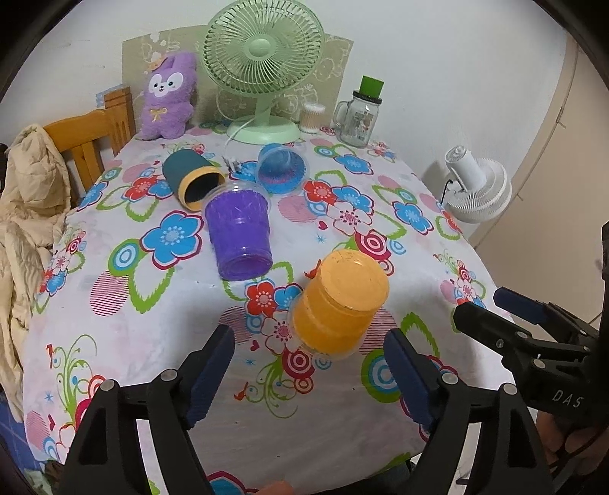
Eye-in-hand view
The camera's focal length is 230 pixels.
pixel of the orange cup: (x=338, y=300)
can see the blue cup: Yes.
